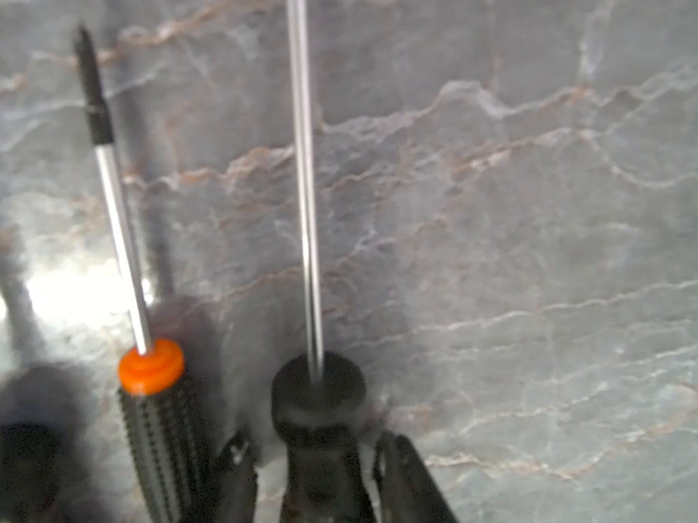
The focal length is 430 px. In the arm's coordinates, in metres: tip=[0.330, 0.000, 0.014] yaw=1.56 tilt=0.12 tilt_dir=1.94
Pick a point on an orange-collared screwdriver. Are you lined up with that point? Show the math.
Orange-collared screwdriver: at (150, 370)
Spot straight below the gripper: (315, 467)
Gap right in the image ≈ -0.030 m
Gap up in the image ≈ 0.033 m
Image right, in the arm's axes = (cos(yaw), sin(yaw)) = (cos(1.56), sin(1.56)) = (0.011, 1.000)
Image up, in the arm's axes = (-sin(yaw), cos(yaw)) = (-1.000, 0.011)
Move = gap right · image right + gap up · image up = -0.030 · (0.011, 1.000) + 0.033 · (-1.000, 0.011) = (-0.033, -0.030) m
Goal = tip + move = (0.330, 0.000) + (-0.033, -0.030) = (0.297, -0.030) m
Length of the move = √((-0.033)² + (-0.030)²) = 0.045 m
Lined up (within 0.02 m)? 0.045 ≥ 0.02, so no
